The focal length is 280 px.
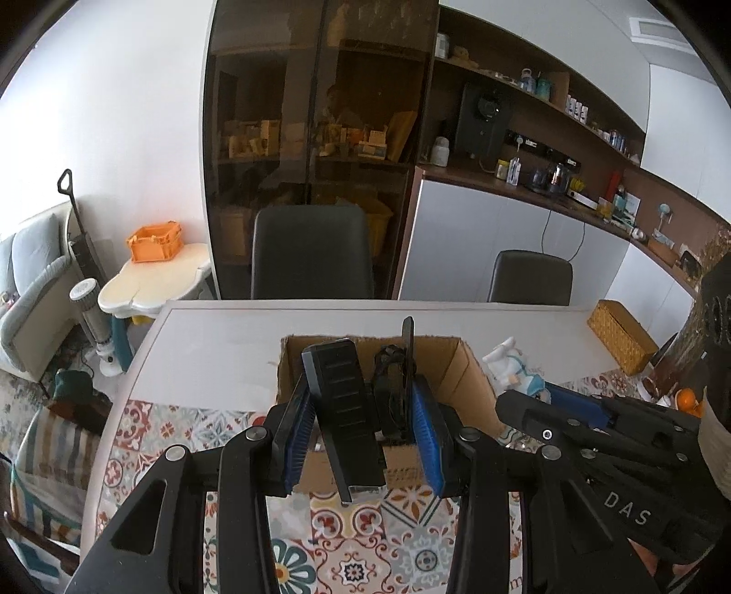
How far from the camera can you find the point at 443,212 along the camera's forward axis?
99.9cm

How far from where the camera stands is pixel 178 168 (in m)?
1.103

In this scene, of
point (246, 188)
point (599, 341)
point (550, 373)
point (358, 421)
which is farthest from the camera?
point (246, 188)

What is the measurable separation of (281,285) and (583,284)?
1.540 m

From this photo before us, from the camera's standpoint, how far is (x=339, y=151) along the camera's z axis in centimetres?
99.4

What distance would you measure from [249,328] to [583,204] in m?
1.832

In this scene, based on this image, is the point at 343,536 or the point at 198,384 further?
the point at 198,384

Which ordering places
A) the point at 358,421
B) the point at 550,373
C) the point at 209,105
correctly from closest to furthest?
the point at 358,421 < the point at 550,373 < the point at 209,105

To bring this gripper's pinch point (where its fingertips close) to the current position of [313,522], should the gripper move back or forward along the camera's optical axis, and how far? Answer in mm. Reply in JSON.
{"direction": "forward", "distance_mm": 145}

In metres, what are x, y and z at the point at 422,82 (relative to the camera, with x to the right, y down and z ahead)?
(0.227, -0.859, 0.781)

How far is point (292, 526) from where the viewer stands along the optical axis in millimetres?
266

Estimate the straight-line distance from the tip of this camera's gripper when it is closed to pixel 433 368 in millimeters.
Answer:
277

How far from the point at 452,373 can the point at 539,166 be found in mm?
1574

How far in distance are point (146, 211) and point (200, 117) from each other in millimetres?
797

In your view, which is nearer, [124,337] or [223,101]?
[223,101]

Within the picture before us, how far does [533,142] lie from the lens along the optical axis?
44.97 inches

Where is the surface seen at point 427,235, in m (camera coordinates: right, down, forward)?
(0.254, -0.294, 1.054)

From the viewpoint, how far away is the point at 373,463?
95 millimetres

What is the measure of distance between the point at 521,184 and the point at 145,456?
170.9cm

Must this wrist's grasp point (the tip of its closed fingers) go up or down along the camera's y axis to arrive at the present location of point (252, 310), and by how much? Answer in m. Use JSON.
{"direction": "up", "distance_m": 0.034}

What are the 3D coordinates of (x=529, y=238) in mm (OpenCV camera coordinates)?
(757, -328, 1085)

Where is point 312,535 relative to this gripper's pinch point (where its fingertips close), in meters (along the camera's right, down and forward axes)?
(-0.061, 0.242, 0.130)

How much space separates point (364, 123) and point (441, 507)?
1.183m

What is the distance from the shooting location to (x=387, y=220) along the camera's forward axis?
1.199 metres

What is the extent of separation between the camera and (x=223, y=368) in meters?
0.452

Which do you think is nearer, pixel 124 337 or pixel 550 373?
pixel 550 373

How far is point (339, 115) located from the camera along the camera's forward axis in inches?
34.93
